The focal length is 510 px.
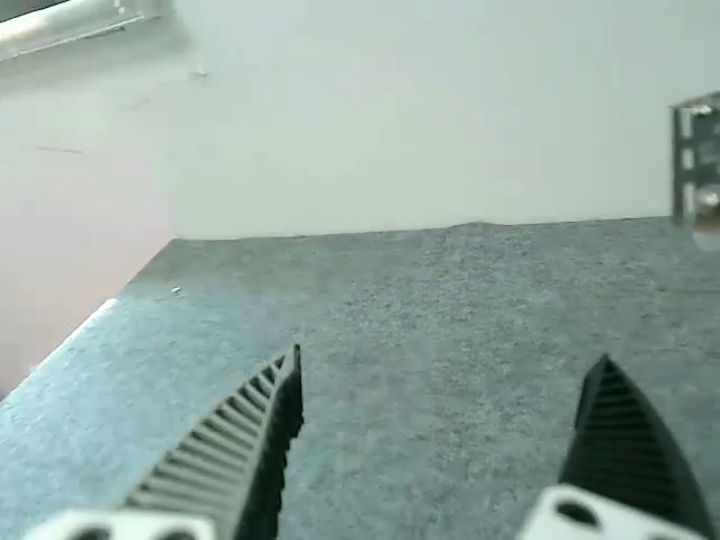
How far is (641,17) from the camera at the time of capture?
374mm

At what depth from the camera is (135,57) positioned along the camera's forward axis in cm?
51.3

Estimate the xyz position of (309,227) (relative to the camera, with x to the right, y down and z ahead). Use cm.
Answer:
(-5.3, -4.8, 56.4)

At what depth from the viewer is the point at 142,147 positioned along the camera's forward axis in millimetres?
570

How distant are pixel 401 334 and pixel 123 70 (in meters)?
0.399

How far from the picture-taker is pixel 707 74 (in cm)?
38.2

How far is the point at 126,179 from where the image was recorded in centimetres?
60.0

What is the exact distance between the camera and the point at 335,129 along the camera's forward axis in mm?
493

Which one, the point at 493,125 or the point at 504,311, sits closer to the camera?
the point at 504,311

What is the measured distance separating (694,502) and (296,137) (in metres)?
0.480

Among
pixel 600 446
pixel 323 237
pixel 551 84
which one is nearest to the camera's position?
pixel 600 446

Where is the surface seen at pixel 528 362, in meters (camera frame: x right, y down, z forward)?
(0.111, 0.060, 0.332)

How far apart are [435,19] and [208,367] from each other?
1.102 feet

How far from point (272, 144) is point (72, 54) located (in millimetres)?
231

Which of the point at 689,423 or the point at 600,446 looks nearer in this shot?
the point at 600,446

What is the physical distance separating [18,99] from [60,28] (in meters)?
0.135

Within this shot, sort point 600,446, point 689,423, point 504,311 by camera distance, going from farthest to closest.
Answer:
point 504,311 → point 689,423 → point 600,446

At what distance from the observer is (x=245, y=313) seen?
459 millimetres

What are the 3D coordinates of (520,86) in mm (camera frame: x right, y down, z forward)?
(136, -154, 425)

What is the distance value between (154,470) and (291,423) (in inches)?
1.22

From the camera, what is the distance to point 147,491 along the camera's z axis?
3.15 inches

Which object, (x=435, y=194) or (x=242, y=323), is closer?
(x=242, y=323)

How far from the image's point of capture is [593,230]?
44.3cm
